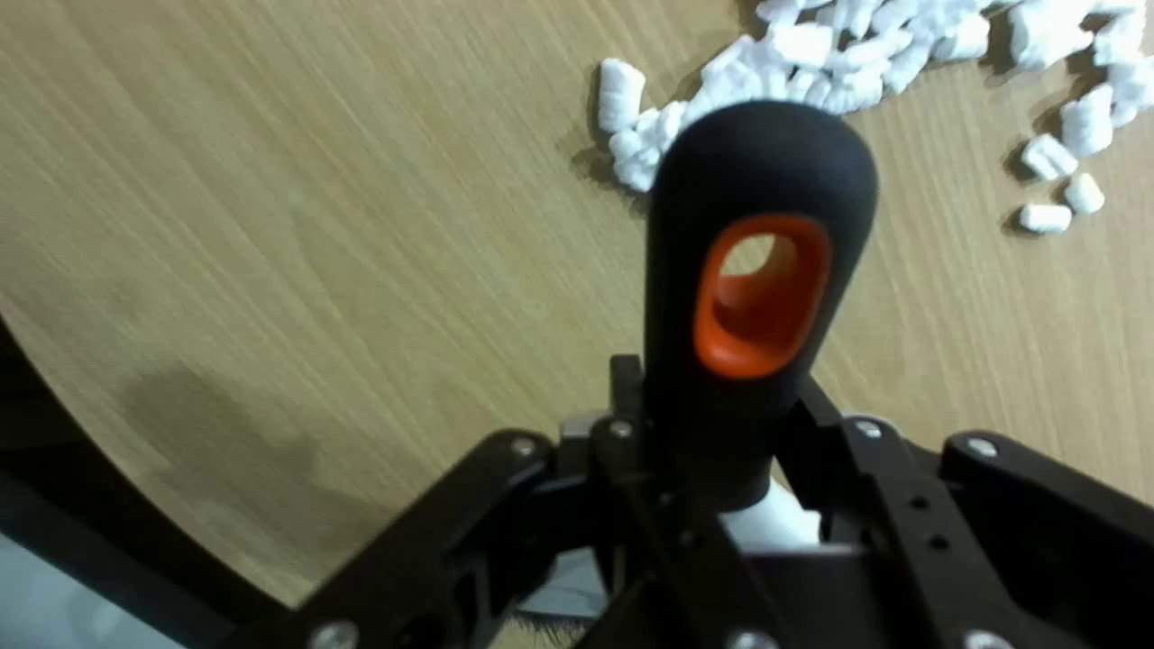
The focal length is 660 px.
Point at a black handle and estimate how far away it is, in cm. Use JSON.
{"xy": [767, 172], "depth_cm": 9.7}
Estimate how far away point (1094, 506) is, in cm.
10.2
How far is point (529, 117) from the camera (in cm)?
30.6
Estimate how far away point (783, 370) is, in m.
0.126
